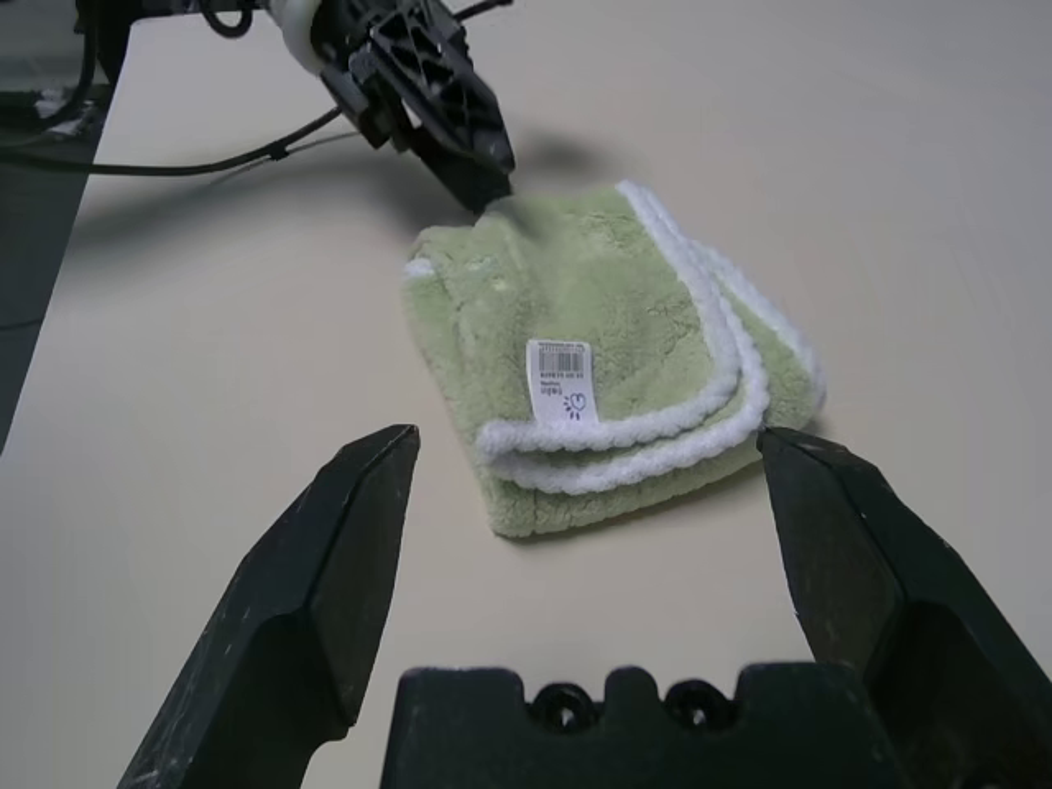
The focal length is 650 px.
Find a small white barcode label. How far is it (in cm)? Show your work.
Pixel: (561, 383)
Endpoints: (557, 340), (565, 422)
Size in the image = √((565 − 557)² + (422 − 340)²) = 82 px
Actual size ≈ 3.0 cm
Depth = focal length × actual size / size in the image = 650 × 3.0 / 82 = 23.8 cm
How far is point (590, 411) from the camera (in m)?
0.232
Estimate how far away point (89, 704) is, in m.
0.187
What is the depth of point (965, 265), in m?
0.346
